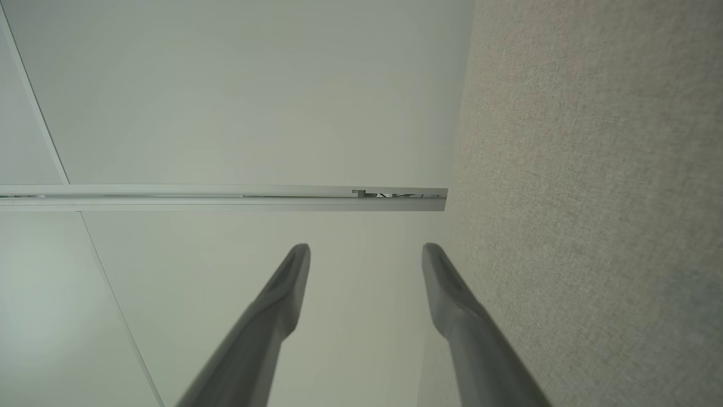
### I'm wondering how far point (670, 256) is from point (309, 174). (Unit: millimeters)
About 684mm, straight-line.

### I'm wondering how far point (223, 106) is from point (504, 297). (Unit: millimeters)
About 702mm, straight-line.

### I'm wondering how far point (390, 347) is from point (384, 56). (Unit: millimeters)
About 883mm, straight-line.

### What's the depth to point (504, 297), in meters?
Close to 0.23m.

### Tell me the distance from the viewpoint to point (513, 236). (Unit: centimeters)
The depth is 22cm.

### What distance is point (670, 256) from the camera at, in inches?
The camera is 4in from point (670, 256).

